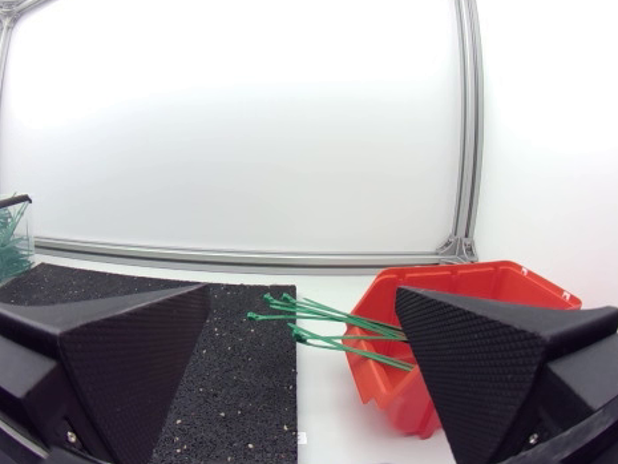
Q1. farther from camera: the red box @ (496, 283) or pixel (364, 346)?
A1. the red box @ (496, 283)

Q2. How far off is pixel (383, 49) from the red box @ (496, 283)?
A2. about 0.500 m

Q3. How far is it from pixel (161, 144) over to pixel (460, 253)?
A3. about 0.691 m

Q4. How far is it from pixel (364, 346) over to pixel (106, 180)?
A4. about 0.653 m

Q5. How far off is pixel (249, 89) from pixel (80, 259)?
A5. about 0.567 m

